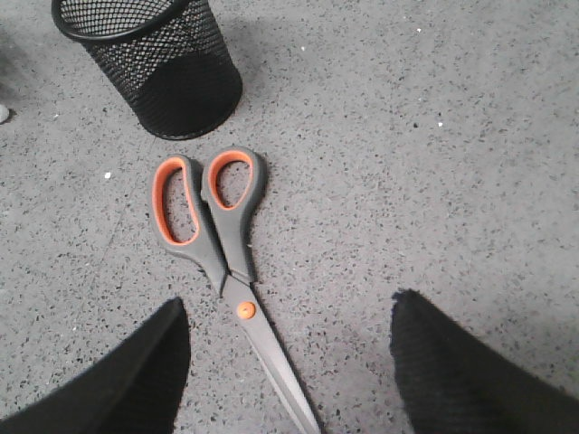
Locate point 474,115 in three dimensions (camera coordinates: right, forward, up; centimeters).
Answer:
(11.6, 28.5, 5.9)

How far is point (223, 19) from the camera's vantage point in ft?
1.241

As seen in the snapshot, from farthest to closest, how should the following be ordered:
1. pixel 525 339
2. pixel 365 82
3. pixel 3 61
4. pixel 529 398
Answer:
pixel 3 61 > pixel 365 82 > pixel 525 339 > pixel 529 398

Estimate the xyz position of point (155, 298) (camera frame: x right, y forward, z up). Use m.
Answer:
(-0.083, 0.267, -0.055)

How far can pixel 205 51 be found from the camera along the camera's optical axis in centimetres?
28.4

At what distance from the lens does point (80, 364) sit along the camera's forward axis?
0.257 meters

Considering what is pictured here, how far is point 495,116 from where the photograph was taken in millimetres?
282

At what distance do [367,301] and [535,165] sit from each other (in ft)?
0.418

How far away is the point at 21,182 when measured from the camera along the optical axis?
0.332 meters

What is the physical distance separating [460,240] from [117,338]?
205 mm

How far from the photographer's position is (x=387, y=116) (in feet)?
0.977

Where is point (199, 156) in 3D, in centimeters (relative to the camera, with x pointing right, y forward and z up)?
(-6.6, 31.3, 3.6)

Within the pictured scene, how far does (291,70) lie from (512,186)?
17.5cm

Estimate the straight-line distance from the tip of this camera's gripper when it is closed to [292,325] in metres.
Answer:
0.131

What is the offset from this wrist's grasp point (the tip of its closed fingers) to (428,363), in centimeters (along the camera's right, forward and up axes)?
(2.7, -2.6, 0.0)

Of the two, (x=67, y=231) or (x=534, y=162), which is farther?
(x=67, y=231)

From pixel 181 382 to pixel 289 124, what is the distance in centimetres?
23.1

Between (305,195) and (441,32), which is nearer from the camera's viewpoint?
(305,195)

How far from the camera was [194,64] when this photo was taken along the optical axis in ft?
0.921

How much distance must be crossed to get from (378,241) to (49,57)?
13.23 inches

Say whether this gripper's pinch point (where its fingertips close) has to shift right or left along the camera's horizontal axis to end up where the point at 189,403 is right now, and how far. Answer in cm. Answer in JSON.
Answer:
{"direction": "left", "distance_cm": 5.5}

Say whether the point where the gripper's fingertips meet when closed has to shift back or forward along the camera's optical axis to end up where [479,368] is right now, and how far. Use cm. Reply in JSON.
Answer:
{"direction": "back", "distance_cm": 4.0}

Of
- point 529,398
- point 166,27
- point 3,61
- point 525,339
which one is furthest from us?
point 3,61

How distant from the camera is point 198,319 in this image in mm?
256

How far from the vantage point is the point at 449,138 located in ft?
0.919

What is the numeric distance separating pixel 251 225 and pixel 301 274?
4.7 centimetres

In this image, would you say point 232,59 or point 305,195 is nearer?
point 305,195
